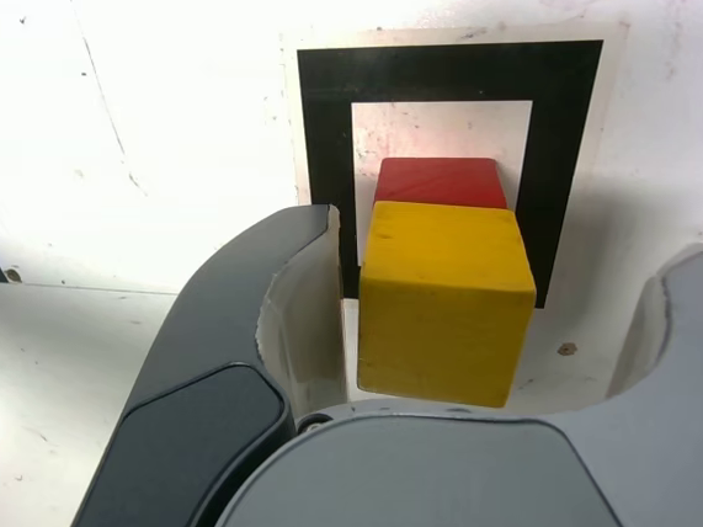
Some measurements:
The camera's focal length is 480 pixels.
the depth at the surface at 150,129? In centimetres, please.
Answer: 18.5 cm.
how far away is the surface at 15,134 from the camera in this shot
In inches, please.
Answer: 7.7 in.
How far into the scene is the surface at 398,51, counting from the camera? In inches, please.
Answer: 6.2 in.
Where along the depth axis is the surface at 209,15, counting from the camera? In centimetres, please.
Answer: 15.9 cm.
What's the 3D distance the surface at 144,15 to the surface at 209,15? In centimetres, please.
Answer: 2.4 cm.
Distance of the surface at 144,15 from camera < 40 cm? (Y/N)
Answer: Y.
